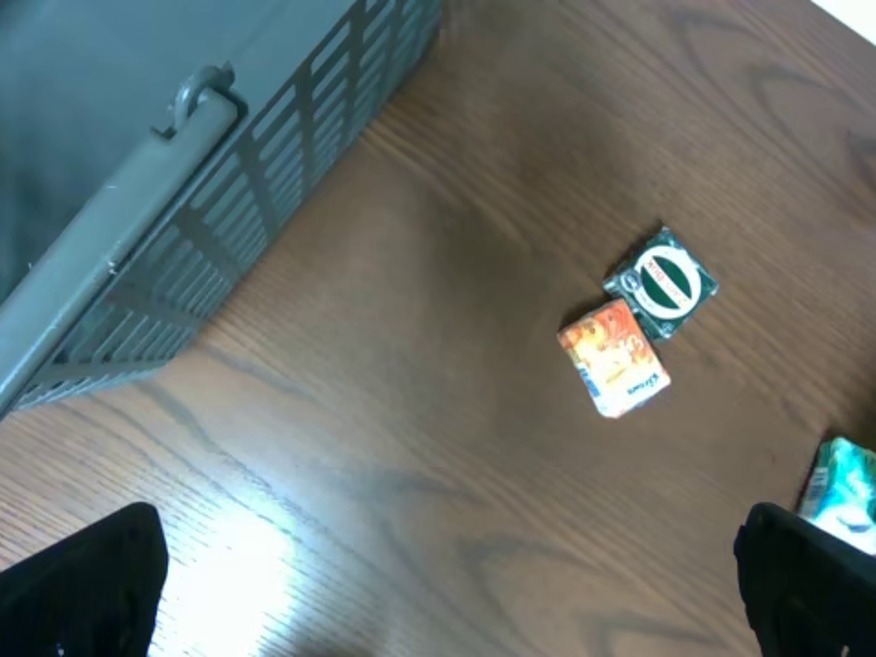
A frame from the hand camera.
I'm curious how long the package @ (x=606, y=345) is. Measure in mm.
76 millimetres

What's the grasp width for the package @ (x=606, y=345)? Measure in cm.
5.3 centimetres

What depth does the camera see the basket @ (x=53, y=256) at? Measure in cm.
17.1 centimetres

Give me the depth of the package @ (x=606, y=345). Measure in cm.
42.8 centimetres

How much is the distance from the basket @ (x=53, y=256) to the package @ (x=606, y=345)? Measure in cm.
34.7 centimetres

